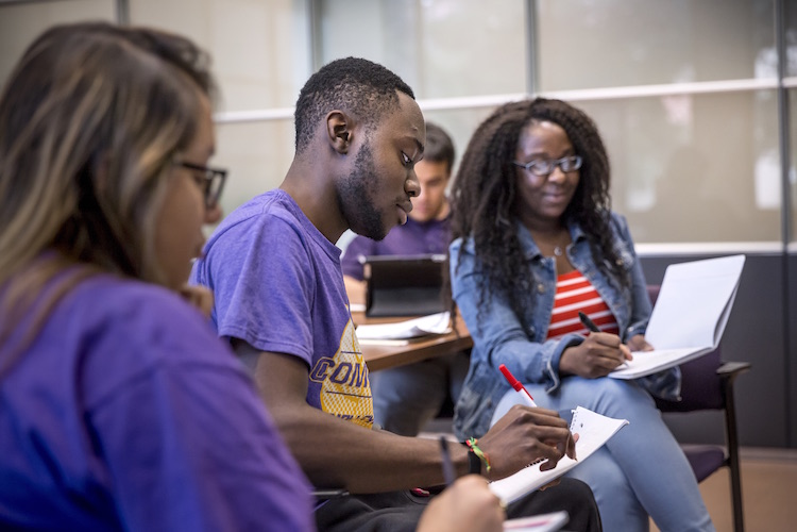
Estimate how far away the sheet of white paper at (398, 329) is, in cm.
263.1
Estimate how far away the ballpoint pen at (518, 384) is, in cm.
164.7
